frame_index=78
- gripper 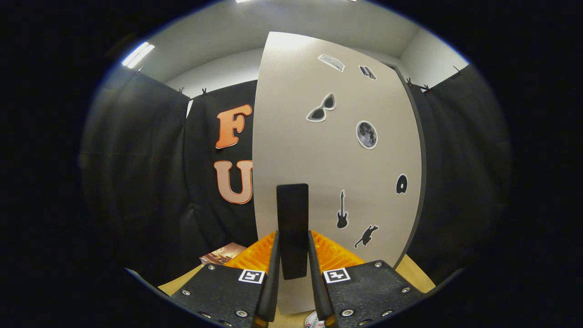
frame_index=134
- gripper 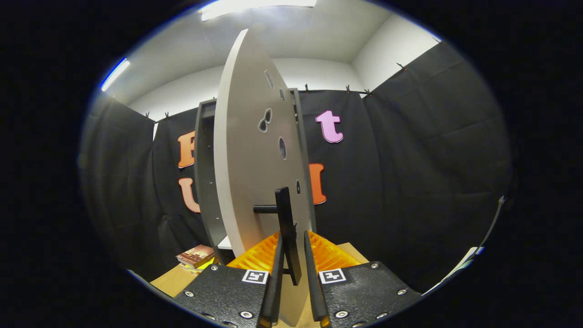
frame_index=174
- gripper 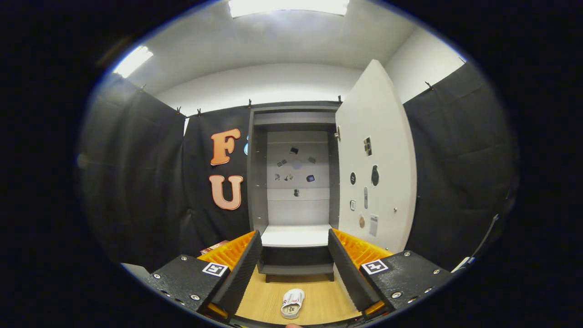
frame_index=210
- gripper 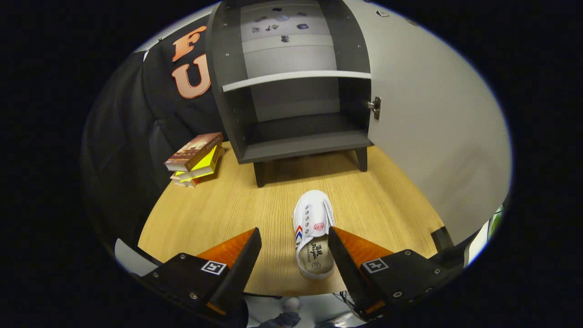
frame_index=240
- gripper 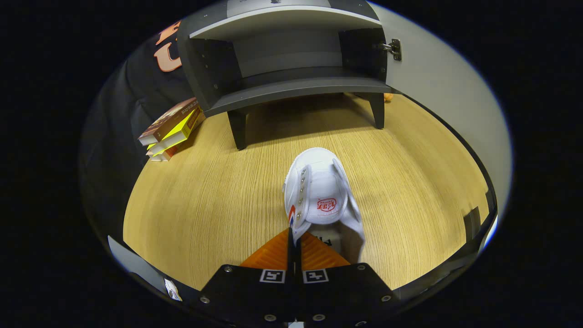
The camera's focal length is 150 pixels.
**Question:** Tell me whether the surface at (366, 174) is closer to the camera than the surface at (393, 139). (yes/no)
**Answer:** Yes

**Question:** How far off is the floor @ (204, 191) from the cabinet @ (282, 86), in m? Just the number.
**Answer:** 0.265

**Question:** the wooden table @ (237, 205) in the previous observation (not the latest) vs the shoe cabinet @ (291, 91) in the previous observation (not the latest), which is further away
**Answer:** shoe cabinet

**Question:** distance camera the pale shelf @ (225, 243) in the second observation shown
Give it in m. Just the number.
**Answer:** 0.447

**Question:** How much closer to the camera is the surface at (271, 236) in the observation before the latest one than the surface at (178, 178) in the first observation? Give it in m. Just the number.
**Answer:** 0.501

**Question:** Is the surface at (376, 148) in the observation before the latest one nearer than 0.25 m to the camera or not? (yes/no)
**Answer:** No

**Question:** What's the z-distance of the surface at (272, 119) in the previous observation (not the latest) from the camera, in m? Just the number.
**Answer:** 0.601

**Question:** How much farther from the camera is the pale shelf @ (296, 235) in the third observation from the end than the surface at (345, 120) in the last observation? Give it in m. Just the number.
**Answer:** 0.273

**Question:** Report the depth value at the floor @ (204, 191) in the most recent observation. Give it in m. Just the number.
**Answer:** 0.246

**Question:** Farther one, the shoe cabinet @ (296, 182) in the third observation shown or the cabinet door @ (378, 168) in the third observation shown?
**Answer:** shoe cabinet

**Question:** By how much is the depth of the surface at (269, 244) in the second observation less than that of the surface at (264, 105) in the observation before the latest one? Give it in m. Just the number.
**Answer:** 0.441

